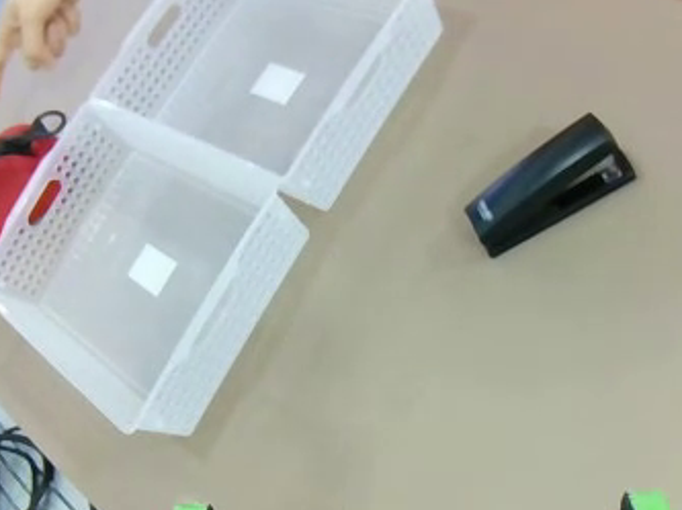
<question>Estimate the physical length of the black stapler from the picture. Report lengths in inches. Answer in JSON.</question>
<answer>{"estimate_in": 4.3}</answer>
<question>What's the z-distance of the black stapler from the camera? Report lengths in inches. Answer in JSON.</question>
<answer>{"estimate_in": 18.7}</answer>
